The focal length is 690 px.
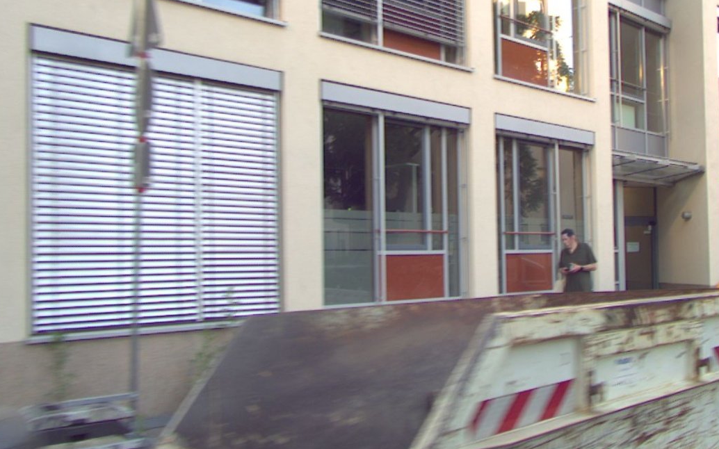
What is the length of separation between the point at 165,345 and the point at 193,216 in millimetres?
1277

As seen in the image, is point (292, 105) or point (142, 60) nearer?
point (142, 60)

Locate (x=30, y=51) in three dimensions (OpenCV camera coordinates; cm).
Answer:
(-290, -147, 618)

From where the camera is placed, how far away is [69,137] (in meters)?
6.35

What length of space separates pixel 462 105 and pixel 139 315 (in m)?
5.20

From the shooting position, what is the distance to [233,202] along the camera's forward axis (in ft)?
24.1

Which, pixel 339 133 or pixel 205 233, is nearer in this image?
pixel 205 233

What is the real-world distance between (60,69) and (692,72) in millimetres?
13223

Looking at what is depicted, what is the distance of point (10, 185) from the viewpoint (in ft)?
19.6

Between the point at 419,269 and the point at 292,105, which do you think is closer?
the point at 292,105

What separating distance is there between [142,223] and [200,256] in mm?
687

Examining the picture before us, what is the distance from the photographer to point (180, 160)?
7026mm

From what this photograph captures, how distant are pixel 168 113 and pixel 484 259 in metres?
4.85

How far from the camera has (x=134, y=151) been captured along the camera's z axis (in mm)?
6704

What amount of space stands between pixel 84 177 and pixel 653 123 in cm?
1346

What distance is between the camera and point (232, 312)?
24.2ft

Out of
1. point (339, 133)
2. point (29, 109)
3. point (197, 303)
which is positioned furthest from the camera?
point (339, 133)

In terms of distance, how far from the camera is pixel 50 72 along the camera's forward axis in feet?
20.6

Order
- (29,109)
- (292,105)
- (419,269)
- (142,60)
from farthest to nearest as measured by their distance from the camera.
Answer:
(419,269), (292,105), (29,109), (142,60)

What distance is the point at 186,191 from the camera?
6998 millimetres

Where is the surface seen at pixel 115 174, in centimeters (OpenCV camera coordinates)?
(-231, -45, 661)

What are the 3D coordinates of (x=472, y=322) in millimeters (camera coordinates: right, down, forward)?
(854, 709, 5185)

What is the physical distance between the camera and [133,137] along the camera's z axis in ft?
22.0
